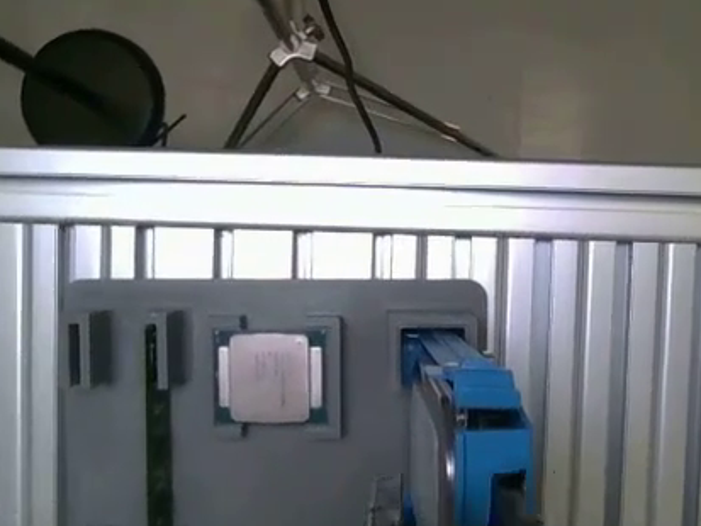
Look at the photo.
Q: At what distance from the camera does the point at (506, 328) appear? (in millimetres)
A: roughly 327 millimetres
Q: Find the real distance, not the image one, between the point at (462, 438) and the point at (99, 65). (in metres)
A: roughly 1.148 metres
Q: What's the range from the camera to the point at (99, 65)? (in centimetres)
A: roughly 114.9 centimetres
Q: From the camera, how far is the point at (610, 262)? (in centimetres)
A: roughly 32.3 centimetres
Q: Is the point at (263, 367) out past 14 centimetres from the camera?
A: yes
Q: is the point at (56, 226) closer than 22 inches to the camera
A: yes
